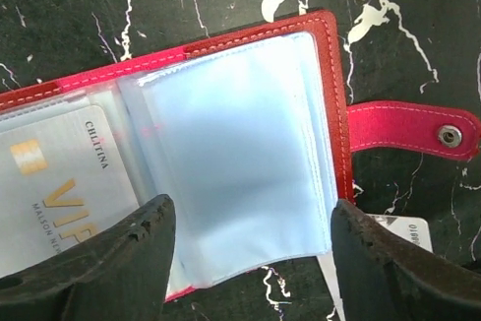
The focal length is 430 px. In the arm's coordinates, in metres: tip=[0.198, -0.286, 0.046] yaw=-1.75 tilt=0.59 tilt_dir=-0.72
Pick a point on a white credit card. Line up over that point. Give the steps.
White credit card: pixel (408, 226)
Going straight down, the gripper lands at: (235, 184)
Error right in the image ≈ 0.062 m
Error up in the image ≈ -0.015 m
Image right, in the arm's axes = (cos(yaw), sin(yaw)) = (cos(-1.75), sin(-1.75)) = (-0.178, -0.984)
Image up, in the arm's axes = (-sin(yaw), cos(yaw)) = (0.984, -0.178)
Move = error right · image right + error up · image up = 0.062 · (-0.178, -0.984) + (-0.015) · (0.984, -0.178) = (-0.026, -0.058) m
New position = tip + move = (0.198, -0.286) + (-0.026, -0.058) = (0.172, -0.344) m
Distance to move = √((-0.026)² + (-0.058)²) = 0.064 m
Already lined up (within 0.02 m)? 0.064 ≥ 0.02, so no
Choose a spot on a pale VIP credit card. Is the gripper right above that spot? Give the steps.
Pale VIP credit card: pixel (31, 186)
Going straight down, the gripper lands at: (235, 184)
Error right in the image ≈ -0.072 m
Error up in the image ≈ 0.009 m
Image right, in the arm's axes = (cos(yaw), sin(yaw)) = (cos(-1.75), sin(-1.75)) = (-0.178, -0.984)
Image up, in the arm's axes = (-sin(yaw), cos(yaw)) = (0.984, -0.178)
Move = error right · image right + error up · image up = -0.072 · (-0.178, -0.984) + 0.009 · (0.984, -0.178) = (0.022, 0.069) m
New position = tip + move = (0.198, -0.286) + (0.022, 0.069) = (0.220, -0.217) m
Distance to move = √(0.022² + 0.069²) = 0.072 m
Lined up (within 0.02 m)? 0.072 ≥ 0.02, so no
